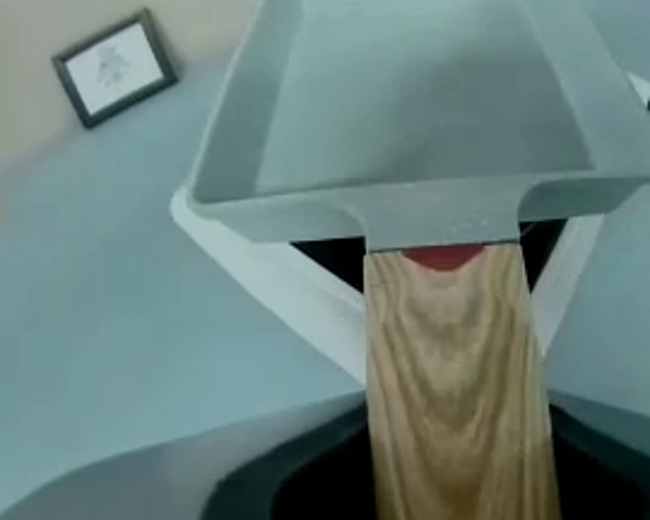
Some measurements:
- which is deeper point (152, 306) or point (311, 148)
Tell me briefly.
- Between point (152, 306) and point (311, 148), the one lying at greater depth is point (152, 306).
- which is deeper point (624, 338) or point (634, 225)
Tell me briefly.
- Between point (624, 338) and point (634, 225), the one lying at greater depth is point (634, 225).
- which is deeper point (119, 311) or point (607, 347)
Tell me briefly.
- Between point (119, 311) and point (607, 347), the one lying at greater depth is point (119, 311).
